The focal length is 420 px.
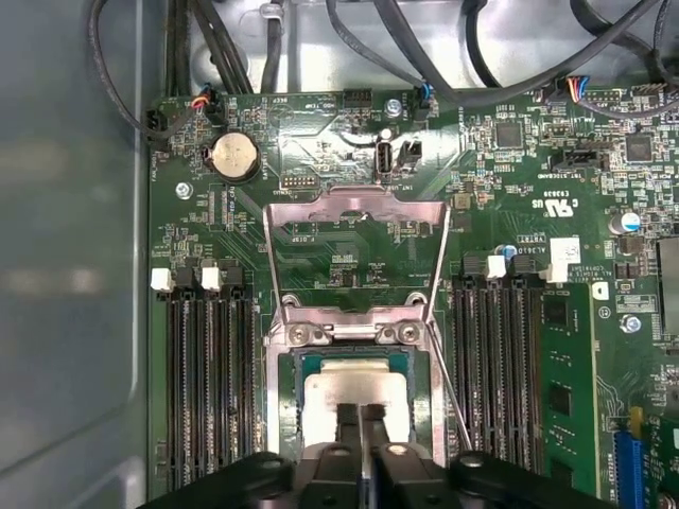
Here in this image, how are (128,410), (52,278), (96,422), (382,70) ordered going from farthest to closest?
(382,70) → (128,410) → (96,422) → (52,278)

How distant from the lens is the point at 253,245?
0.187 meters

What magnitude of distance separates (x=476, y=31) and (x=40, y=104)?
182mm

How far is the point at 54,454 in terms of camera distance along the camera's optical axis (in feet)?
0.420

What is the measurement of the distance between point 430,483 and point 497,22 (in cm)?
21.0

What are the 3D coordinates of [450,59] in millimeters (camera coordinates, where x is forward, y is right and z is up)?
(205, 56, 98)

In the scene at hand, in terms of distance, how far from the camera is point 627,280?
0.184 metres

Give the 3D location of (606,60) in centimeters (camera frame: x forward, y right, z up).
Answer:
(20.1, 13.0, 9.6)

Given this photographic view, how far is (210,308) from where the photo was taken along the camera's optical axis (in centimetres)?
18.2

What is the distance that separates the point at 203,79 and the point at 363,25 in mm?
84

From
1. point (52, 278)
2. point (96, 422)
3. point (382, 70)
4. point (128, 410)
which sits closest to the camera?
point (52, 278)

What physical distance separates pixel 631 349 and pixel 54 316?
223 millimetres

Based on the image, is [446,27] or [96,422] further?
[446,27]

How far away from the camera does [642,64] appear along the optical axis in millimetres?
199

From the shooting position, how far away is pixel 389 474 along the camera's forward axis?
97 mm

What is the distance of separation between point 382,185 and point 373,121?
0.032 metres

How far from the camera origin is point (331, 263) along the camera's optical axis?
18.6cm

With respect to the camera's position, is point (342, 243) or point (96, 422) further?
point (342, 243)

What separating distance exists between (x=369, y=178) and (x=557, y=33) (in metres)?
0.122

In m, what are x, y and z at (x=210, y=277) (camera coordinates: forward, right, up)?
(0.168, -0.050, -0.007)

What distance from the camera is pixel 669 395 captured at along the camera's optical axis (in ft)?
0.521

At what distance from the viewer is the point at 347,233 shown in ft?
0.613

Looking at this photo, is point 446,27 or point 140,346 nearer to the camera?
point 140,346
